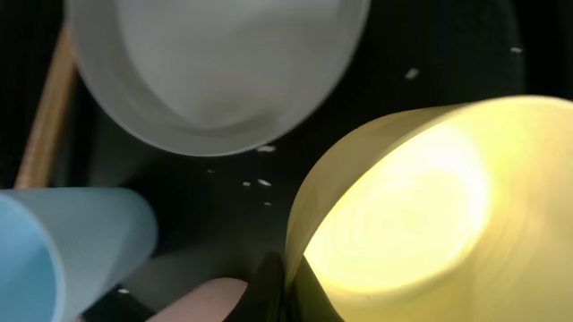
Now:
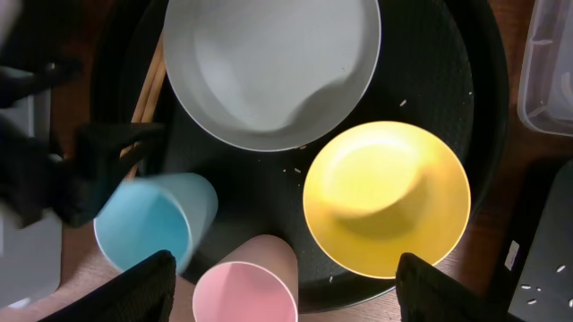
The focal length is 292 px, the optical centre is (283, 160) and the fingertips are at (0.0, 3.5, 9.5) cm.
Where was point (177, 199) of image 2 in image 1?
[44, 223]
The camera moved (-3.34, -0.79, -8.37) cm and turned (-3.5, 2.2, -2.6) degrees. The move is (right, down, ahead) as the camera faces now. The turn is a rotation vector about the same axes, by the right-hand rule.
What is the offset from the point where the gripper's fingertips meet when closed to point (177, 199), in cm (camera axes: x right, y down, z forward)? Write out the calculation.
Same point in image 1: (44, 223)
Lens distortion: small
Without the rotation = (44, 223) rotated by (3.5, -2.2, 2.6) degrees = (25, 195)
Shift in x = 25 − 177 = -152 px
Pixels from centre = 25 − 283 = -258 px
Depth = (focal length × move right − pixels from centre × move ahead) ÷ shift = (292 × (-3.34) − (-258) × (-8.37)) ÷ (-152) = (-975.28 − 2159.46) ÷ (-152) = -3134.74 ÷ (-152) = 20.6 cm
Right of the camera = (x − centre x) × depth ÷ focal length = (177 − 283) × 20.6 ÷ 292 = -7.5 cm
Down from the camera = (y − centre y) × depth ÷ focal length = (199 − 160) × 20.6 ÷ 292 = 2.8 cm
Offset = (right, down, depth) − fingertips = (-7.5, 2.8, 20.6) − (0.0, 3.5, 9.5) = (-7.5, -0.7, 11.1) cm
Between the fingers? no
